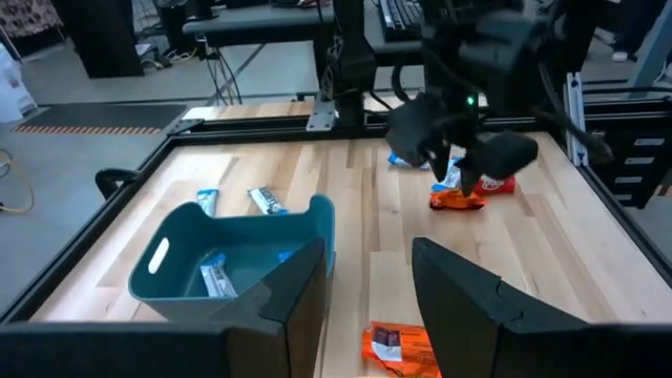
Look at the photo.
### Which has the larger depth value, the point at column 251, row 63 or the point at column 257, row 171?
The point at column 251, row 63.

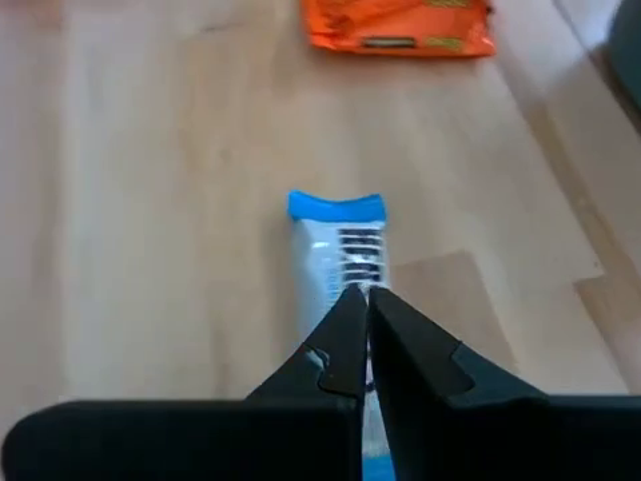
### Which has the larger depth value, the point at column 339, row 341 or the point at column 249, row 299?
The point at column 249, row 299.

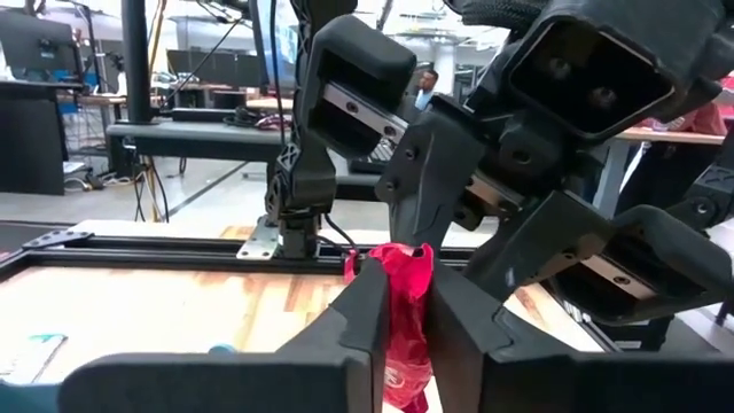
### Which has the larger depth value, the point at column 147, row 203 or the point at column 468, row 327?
The point at column 147, row 203.

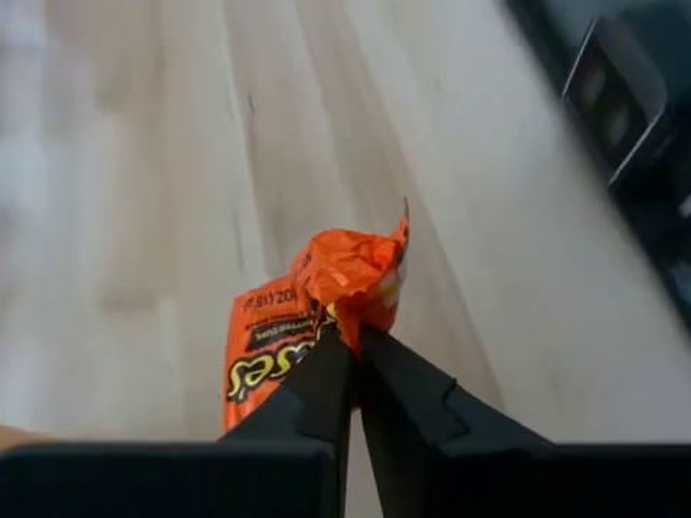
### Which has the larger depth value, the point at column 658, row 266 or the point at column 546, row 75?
The point at column 546, row 75.

